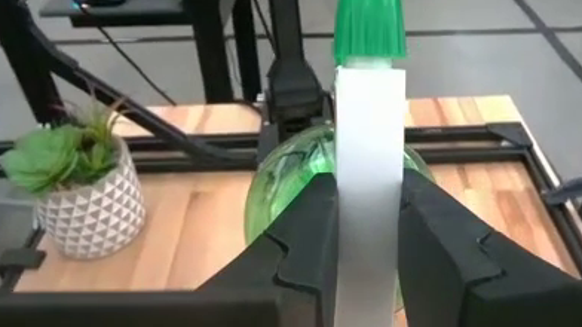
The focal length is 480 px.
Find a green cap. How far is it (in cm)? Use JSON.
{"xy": [370, 17], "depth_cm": 9.6}
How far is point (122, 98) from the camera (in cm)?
68.3
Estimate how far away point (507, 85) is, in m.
2.49
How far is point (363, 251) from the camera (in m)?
0.10
